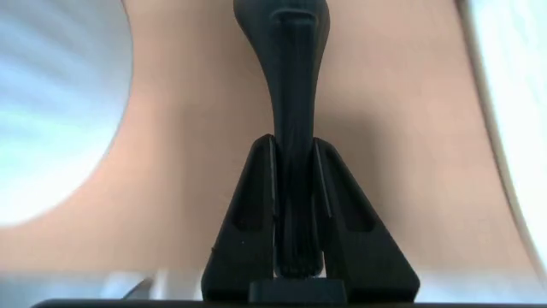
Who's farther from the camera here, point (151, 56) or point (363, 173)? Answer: Between point (151, 56) and point (363, 173), the one lying at greater depth is point (151, 56).
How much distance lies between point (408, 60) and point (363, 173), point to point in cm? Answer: The distance of point (408, 60) from point (363, 173) is about 7.2 cm.
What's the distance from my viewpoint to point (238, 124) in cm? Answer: Point (238, 124) sits 16.8 cm from the camera.
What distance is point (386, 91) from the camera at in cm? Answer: The range from the camera to point (386, 91) is 16.1 cm.
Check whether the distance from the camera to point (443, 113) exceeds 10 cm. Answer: Yes
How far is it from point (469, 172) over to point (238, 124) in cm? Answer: The Euclidean distance from point (469, 172) to point (238, 124) measures 13.0 cm.
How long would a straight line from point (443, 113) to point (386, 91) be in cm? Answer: The 3D distance between point (443, 113) and point (386, 91) comes to 3.3 cm.
